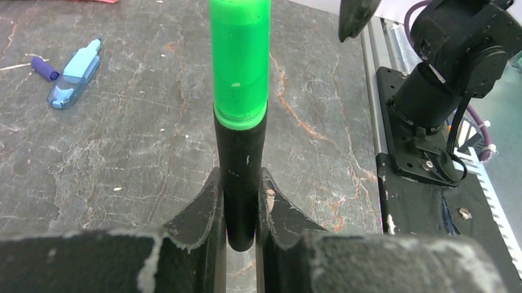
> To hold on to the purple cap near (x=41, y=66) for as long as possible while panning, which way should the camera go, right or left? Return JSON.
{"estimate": "left"}
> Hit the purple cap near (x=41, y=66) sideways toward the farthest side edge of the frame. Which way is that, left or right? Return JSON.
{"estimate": "right"}
